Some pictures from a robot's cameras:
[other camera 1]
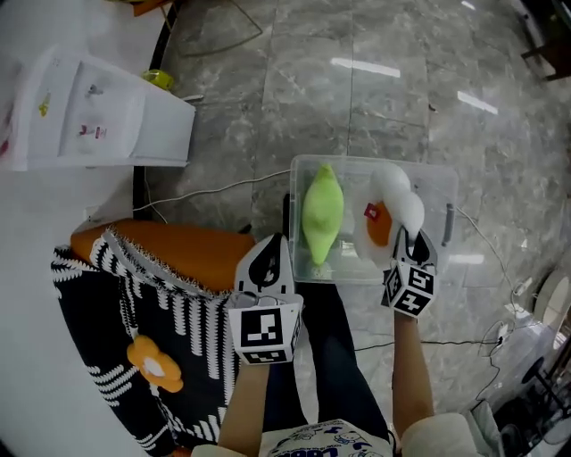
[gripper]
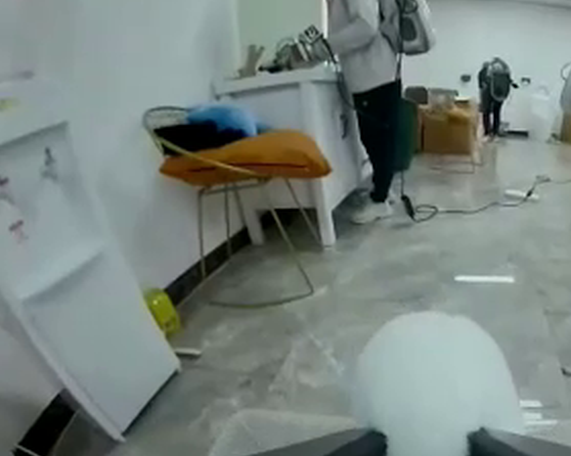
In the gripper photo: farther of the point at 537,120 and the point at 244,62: The point at 537,120
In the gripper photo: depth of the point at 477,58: 4.3m
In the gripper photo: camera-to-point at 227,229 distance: 1.7m
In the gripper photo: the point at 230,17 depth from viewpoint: 1.5m
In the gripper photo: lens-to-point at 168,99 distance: 1.3m
